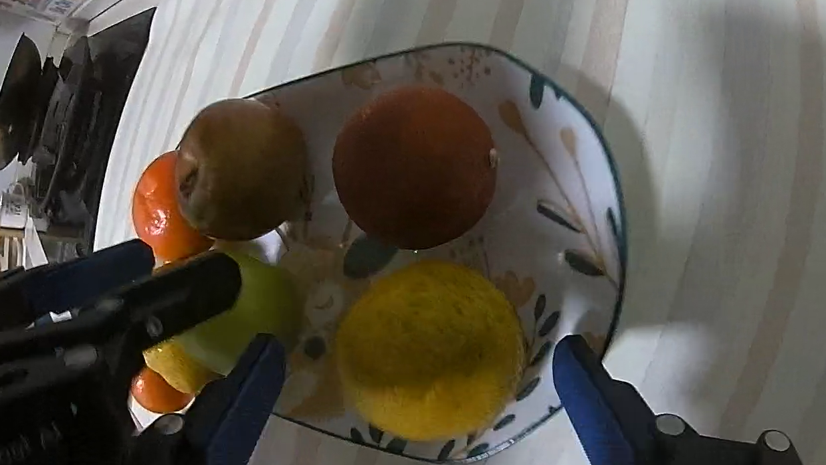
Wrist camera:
Not the length, the width: how wide is the brown fruit at (414, 160), in inches? Just the number. Answer: 2.0
How far does the brown fruit at (414, 160) lie from the point of view of this shot, in inches? Just the number. Answer: 4.7
I'm wondering how far the white floral plate at (548, 241) is from the brown fruit at (414, 160). Give it in inches. Just the number. Answer: 2.3
